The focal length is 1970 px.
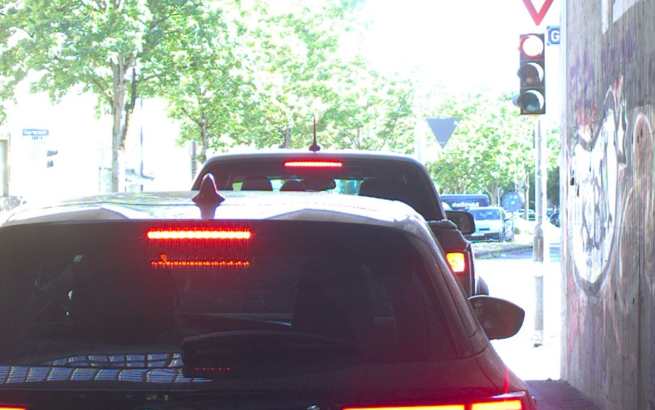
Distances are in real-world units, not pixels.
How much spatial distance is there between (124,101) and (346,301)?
211 ft

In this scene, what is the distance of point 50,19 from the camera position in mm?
57665

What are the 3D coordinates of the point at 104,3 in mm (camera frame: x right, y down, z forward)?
(-6874, -6172, 60826)

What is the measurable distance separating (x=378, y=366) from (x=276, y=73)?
58.0 metres

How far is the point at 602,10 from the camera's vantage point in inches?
564

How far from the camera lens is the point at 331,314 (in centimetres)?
466

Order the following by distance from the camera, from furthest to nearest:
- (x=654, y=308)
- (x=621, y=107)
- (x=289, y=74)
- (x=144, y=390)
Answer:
(x=289, y=74) → (x=621, y=107) → (x=654, y=308) → (x=144, y=390)

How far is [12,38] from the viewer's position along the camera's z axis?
195 feet

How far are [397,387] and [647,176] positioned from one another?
8.04 meters

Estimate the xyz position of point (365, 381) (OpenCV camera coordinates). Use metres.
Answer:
(0.09, 0.40, 4.45)

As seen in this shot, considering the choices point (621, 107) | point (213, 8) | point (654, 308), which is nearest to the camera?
point (654, 308)

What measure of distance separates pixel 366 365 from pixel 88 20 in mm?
50886

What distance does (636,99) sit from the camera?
12.7 metres

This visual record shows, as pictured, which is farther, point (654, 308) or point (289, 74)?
point (289, 74)

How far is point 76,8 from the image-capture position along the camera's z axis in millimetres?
60326

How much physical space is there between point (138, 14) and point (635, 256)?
1733 inches

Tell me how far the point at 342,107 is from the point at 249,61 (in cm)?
1827

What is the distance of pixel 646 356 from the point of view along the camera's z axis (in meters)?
12.2

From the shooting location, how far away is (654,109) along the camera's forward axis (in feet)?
39.0

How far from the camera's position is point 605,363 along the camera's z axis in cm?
1421

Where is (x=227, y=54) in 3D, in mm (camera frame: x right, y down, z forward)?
(-3041, -4548, 60253)

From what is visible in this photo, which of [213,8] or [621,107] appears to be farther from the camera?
[213,8]

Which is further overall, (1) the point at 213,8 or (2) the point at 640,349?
(1) the point at 213,8
